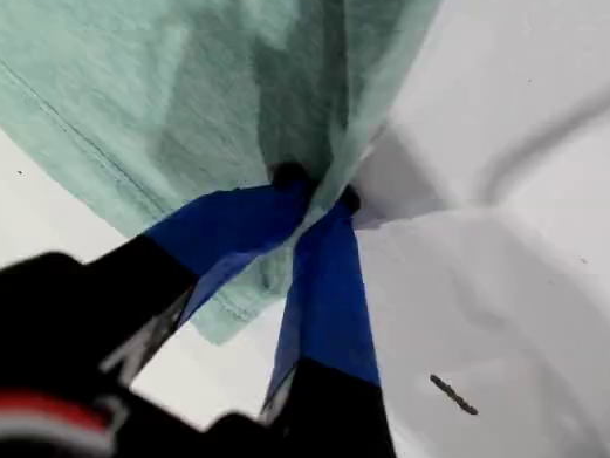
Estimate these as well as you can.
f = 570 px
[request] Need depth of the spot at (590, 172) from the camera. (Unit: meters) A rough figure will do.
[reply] Around 0.11 meters
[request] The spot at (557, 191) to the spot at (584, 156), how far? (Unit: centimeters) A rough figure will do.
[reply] Around 1 centimeter
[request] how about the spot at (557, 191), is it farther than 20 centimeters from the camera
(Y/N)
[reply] N
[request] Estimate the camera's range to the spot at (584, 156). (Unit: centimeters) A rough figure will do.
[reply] Around 11 centimeters
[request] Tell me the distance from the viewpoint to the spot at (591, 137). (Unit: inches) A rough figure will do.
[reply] Around 4 inches
